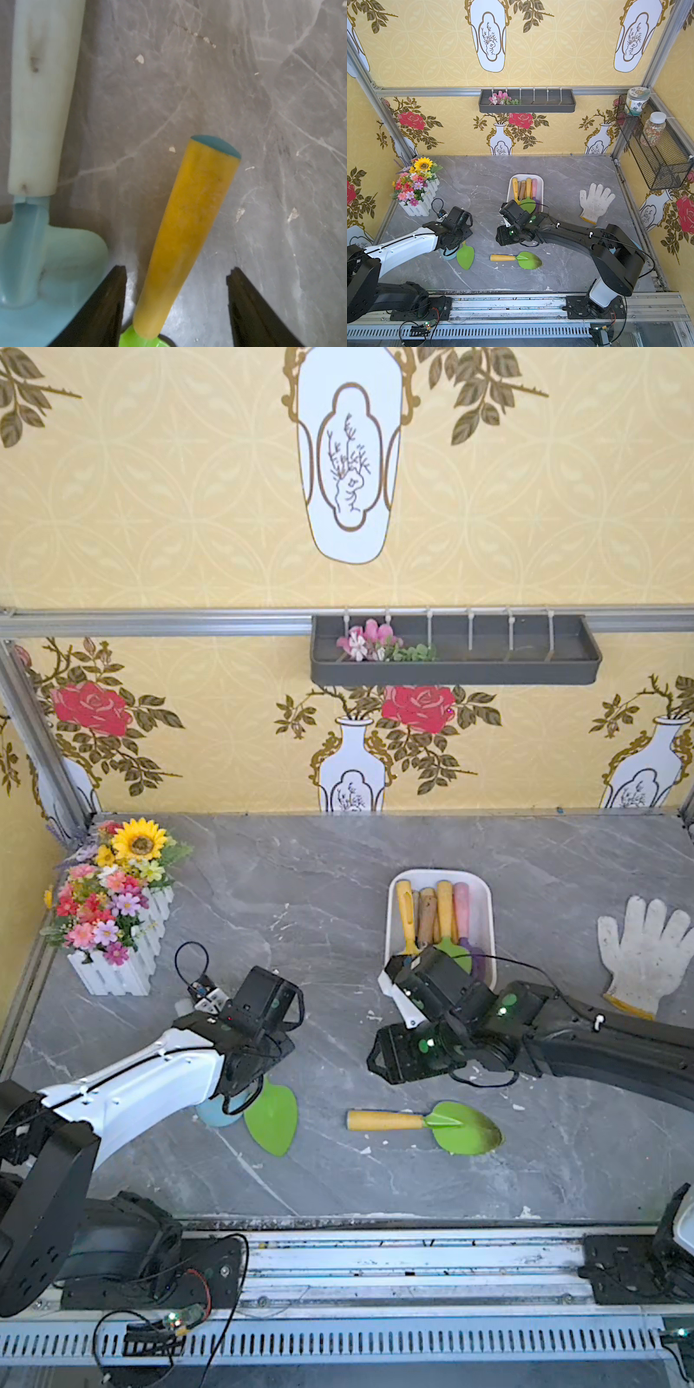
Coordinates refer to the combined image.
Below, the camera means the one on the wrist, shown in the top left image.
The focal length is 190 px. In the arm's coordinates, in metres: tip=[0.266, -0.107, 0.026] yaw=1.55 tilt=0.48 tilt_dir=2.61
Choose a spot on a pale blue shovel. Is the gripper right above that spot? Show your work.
Pale blue shovel: at (23, 255)
Going straight down, the gripper lands at: (172, 277)
Error right in the image ≈ -0.066 m
Error up in the image ≈ 0.015 m
Image right, in the arm's axes = (cos(yaw), sin(yaw)) = (cos(1.55), sin(1.55)) = (0.021, 1.000)
Image up, in the arm's axes = (-sin(yaw), cos(yaw)) = (-1.000, 0.021)
Move = error right * image right + error up * image up = -0.066 * (0.021, 1.000) + 0.015 * (-1.000, 0.021) = (-0.016, -0.066) m
Target = tip + move = (0.266, -0.107) + (-0.016, -0.066) = (0.250, -0.173) m
Length of the move = sqrt((-0.016)^2 + (-0.066)^2) = 0.068 m
Lined up (within 0.02 m)? 0.068 >= 0.02, so no
